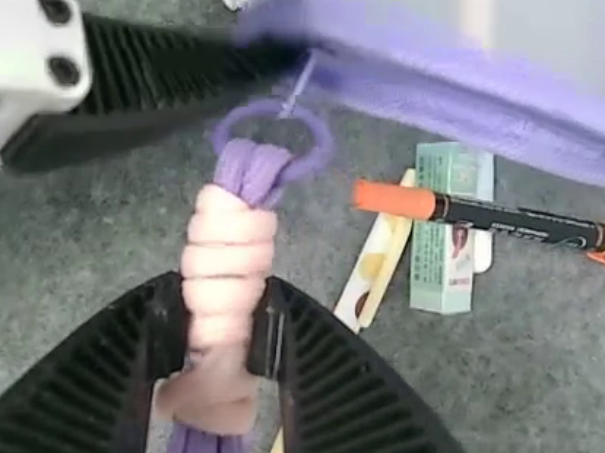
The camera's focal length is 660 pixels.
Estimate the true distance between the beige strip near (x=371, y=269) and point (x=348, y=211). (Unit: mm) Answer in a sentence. In the real scene, the beige strip near (x=371, y=269) and point (x=348, y=211) are separated by 23 mm, point to point.
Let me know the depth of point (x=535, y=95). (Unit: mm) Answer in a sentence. From where the picture was taken, point (x=535, y=95) is about 161 mm away.
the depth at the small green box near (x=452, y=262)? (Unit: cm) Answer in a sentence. The camera sees the small green box near (x=452, y=262) at a depth of 23 cm.
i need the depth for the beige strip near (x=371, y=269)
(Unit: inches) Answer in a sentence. The range from the camera to the beige strip near (x=371, y=269) is 9 in.
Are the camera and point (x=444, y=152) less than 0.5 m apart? yes
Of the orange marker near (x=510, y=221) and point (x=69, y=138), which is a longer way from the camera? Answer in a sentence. Comparing the orange marker near (x=510, y=221) with point (x=69, y=138), the object at greater depth is the orange marker near (x=510, y=221).
